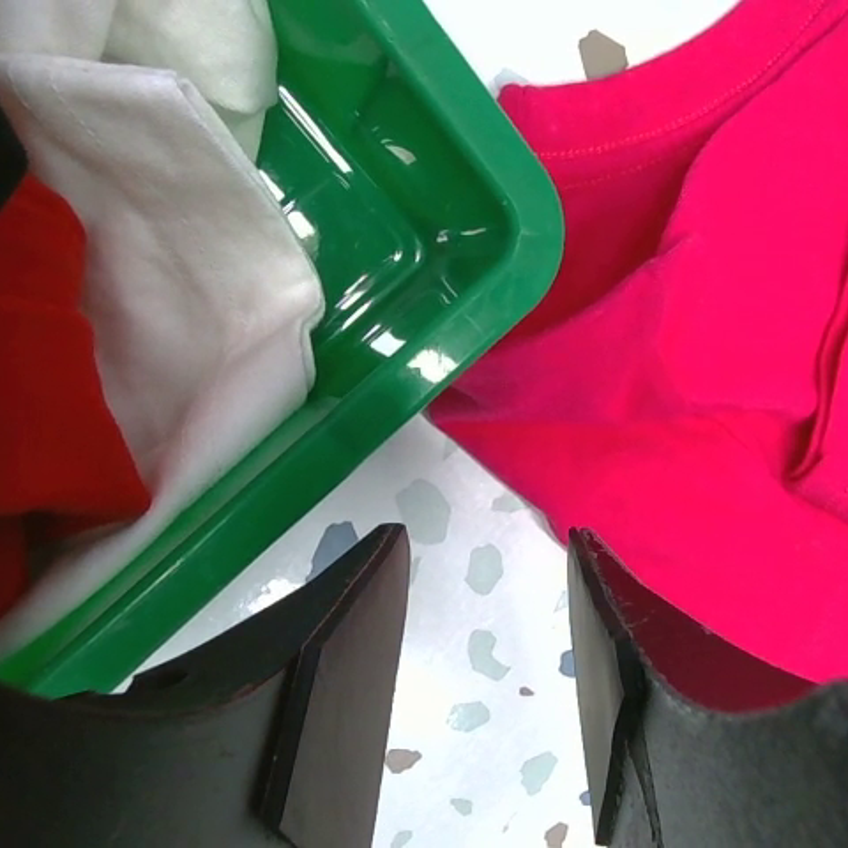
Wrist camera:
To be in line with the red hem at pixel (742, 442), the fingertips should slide 8.3 cm right.
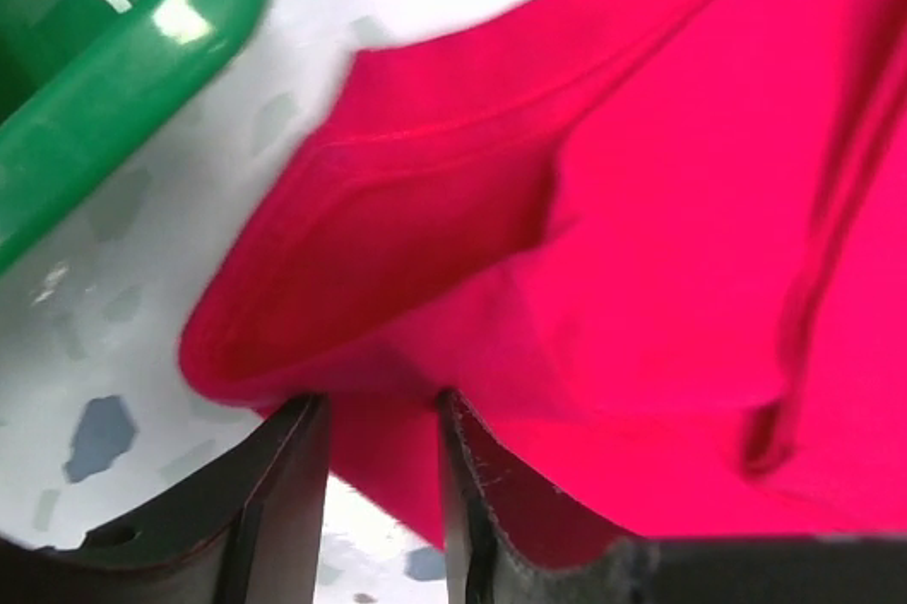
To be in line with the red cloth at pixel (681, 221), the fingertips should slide 7.4 cm right.
